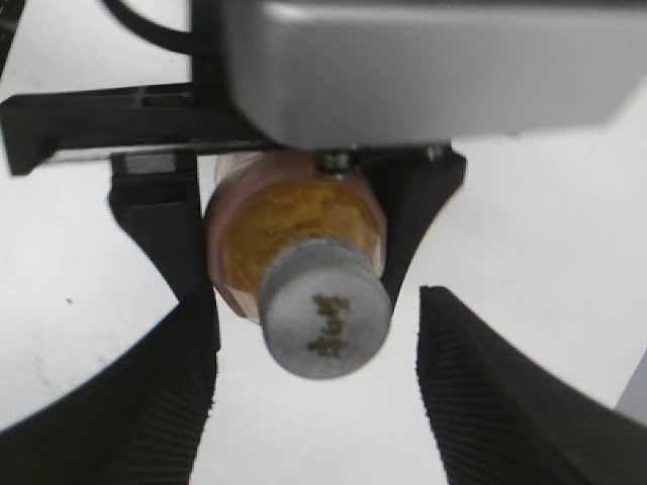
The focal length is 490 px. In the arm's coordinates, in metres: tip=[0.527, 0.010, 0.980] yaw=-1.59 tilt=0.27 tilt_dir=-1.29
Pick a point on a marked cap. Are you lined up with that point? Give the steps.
Marked cap: at (325, 320)
Going straight down, the gripper lands at: (321, 327)
Gap right in the picture ≈ -0.001 m
Gap up in the picture ≈ 0.006 m
Picture right, in the arm's axes = (cos(yaw), sin(yaw)) = (cos(-1.59), sin(-1.59)) = (-0.019, -1.000)
Picture up, in the arm's axes = (-sin(yaw), cos(yaw)) = (1.000, -0.019)
Move = gap right · picture right + gap up · picture up = -0.001 · (-0.019, -1.000) + 0.006 · (1.000, -0.019) = (0.006, 0.001) m
Target = tip + move = (0.527, 0.010) + (0.006, 0.001) = (0.533, 0.011) m
Length of the move = √(0.006² + 0.001²) = 0.006 m
Lined up (within 0.02 m)? 0.006 < 0.02, so yes
